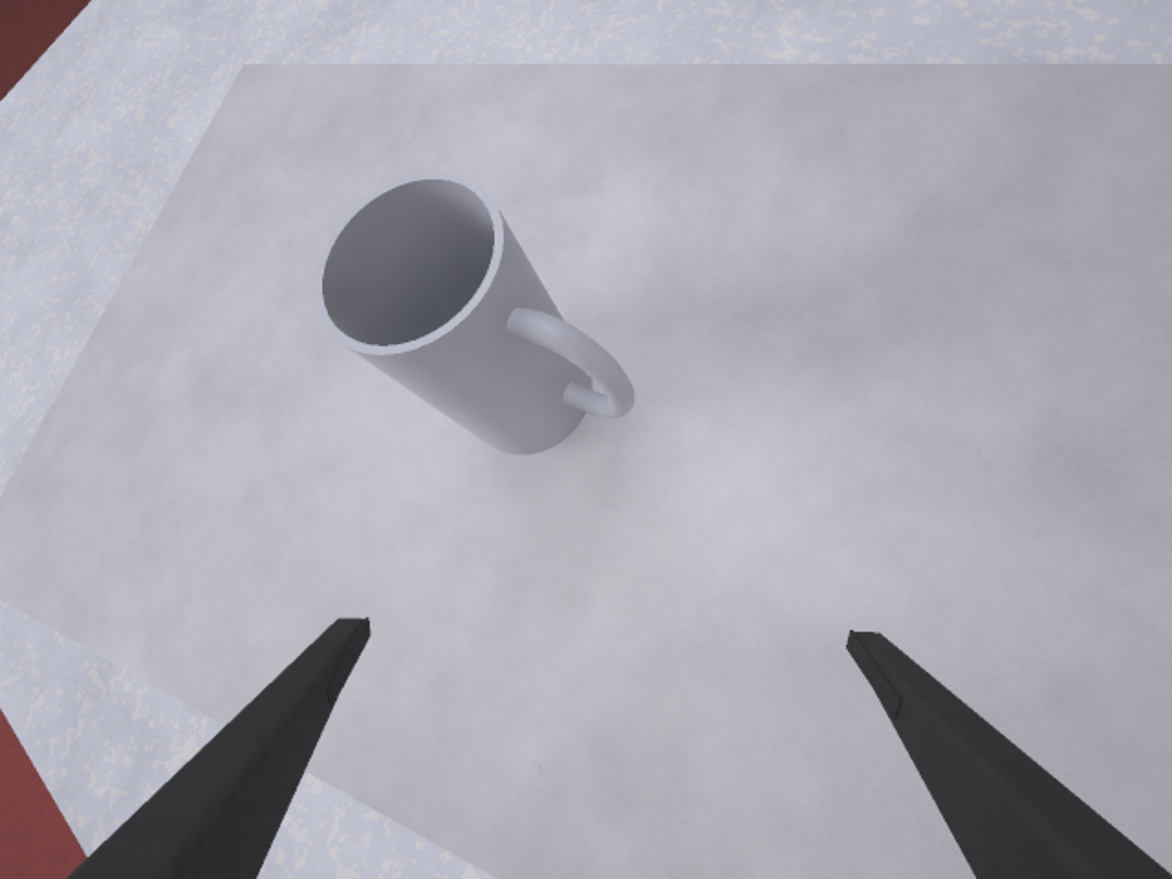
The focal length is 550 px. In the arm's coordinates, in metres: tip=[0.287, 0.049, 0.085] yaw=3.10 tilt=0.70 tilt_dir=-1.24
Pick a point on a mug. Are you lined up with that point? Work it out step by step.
Mug: pixel (478, 356)
Spot straight below the gripper: (672, 625)
Offset right in the image ~ -0.050 m
Offset up in the image ~ 0.082 m
Image right, in the arm's axes = (cos(yaw), sin(yaw)) = (cos(3.10), sin(3.10)) = (-0.999, 0.042)
Image up, in the arm's axes = (-sin(yaw), cos(yaw)) = (-0.042, -0.999)
Move = offset right * image right + offset up * image up = -0.050 * (-0.999, 0.042) + 0.082 * (-0.042, -0.999) = (0.047, -0.084) m
Target = tip + move = (0.287, 0.049) + (0.047, -0.084) = (0.334, -0.035) m
Distance to move = sqrt(0.047**2 + (-0.084)**2) = 0.096 m
Lined up (within 0.02 m)? 0.096 >= 0.02, so no
